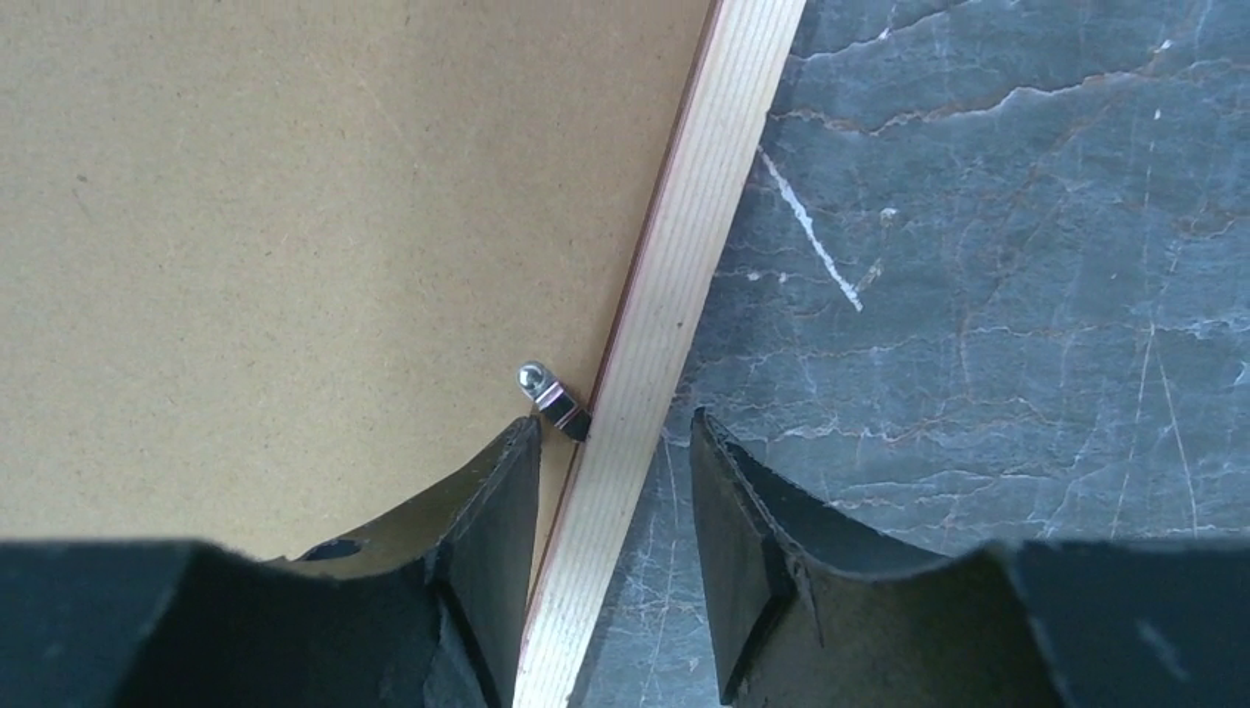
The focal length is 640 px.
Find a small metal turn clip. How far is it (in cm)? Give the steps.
Position in the image: (562, 409)
Edges: (521, 365), (586, 436)
Size in the image = √((586 − 521)² + (436 − 365)²) = 96 px
Real size ≈ 2.4 cm
Depth = focal length × real size ÷ size in the image = 640 × 2.4 ÷ 96 = 16.0 cm
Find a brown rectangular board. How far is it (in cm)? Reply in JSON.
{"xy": [748, 36], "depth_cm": 13.8}
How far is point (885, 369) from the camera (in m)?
0.16
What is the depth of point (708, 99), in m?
0.14
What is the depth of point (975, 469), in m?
0.17
